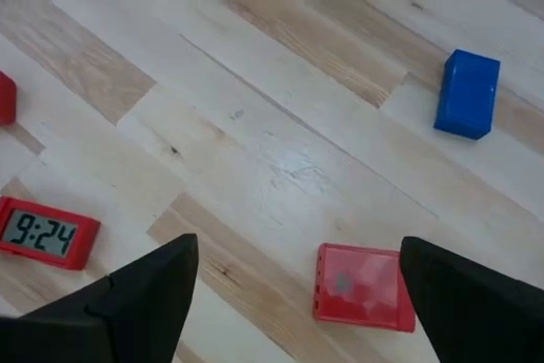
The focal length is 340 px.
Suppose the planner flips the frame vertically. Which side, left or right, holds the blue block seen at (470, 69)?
right
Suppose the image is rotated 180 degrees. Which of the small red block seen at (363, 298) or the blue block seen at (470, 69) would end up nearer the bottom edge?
the blue block
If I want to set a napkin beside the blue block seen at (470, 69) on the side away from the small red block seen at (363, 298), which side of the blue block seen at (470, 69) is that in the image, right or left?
right
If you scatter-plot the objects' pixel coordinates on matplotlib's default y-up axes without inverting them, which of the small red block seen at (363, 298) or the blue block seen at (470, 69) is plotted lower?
the blue block
